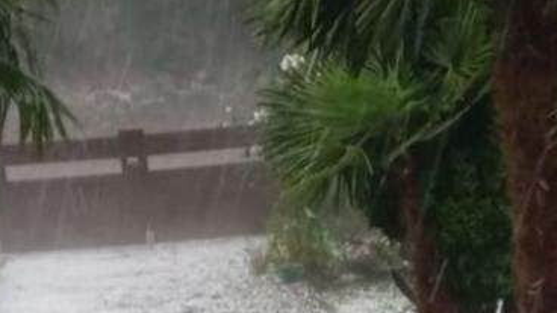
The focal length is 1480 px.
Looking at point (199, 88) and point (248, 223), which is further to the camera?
point (199, 88)

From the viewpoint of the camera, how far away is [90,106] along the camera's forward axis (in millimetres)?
15970

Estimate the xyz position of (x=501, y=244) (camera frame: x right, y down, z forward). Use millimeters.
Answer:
(1006, 396, 6622)

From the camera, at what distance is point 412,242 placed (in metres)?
6.85

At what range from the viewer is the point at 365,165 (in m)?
6.38

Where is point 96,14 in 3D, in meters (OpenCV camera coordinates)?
(-1.86, -1.45, 15.17)

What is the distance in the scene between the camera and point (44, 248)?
9795mm

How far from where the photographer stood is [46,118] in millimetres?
5351

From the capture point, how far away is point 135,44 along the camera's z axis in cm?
1619

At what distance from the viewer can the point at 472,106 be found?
20.7ft

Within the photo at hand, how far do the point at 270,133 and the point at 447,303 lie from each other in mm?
1186

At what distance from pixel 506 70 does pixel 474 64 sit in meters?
0.94

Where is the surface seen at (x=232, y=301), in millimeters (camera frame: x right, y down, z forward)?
(-268, 843, 8554)

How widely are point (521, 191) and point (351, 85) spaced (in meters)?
1.44

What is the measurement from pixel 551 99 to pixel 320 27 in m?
0.81

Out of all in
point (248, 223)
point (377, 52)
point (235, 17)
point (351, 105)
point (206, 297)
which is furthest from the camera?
point (235, 17)

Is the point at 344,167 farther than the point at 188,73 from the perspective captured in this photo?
No

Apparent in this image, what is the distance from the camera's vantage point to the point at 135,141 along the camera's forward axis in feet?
32.9

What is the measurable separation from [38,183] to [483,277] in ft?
13.3

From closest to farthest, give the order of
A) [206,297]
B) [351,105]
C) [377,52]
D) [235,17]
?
[377,52] < [351,105] < [206,297] < [235,17]

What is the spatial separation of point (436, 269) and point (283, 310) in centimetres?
173

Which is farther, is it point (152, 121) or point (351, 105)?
point (152, 121)

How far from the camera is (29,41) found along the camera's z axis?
5713 millimetres
